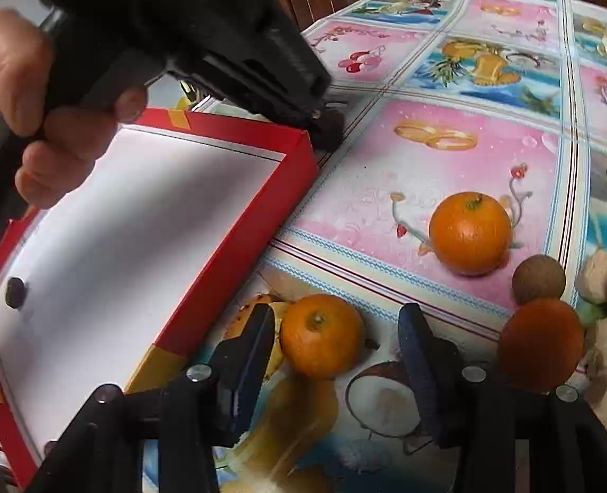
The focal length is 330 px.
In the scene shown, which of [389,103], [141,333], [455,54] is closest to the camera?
[141,333]

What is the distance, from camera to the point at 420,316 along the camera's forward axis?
103 millimetres

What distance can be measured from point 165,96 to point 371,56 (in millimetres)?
2904

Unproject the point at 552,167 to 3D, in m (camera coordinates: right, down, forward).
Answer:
(0.139, -0.044, 0.140)

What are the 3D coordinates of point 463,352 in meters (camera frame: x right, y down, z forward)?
(0.060, 0.041, 0.109)

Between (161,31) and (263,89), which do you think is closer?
(161,31)

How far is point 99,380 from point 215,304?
8.6 centimetres

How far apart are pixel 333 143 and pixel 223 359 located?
5.78 inches

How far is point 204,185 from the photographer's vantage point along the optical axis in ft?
0.653

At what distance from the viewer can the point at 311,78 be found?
4.39 inches

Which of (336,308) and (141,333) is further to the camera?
(141,333)

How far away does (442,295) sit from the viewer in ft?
0.412

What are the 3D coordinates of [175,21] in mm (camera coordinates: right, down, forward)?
(-42, -69, 79)

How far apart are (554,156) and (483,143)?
46mm

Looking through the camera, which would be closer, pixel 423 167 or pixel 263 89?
pixel 263 89

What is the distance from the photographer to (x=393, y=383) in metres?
0.112

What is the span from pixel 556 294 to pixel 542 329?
26mm

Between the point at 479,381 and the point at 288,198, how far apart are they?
0.125 m

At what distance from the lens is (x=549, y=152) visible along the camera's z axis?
145 mm

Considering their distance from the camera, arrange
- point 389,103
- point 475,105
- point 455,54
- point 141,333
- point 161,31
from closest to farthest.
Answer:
point 161,31 < point 141,333 < point 475,105 < point 389,103 < point 455,54

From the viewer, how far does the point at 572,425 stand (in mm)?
47

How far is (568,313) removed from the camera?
0.077 meters

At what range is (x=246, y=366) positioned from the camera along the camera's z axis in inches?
3.35
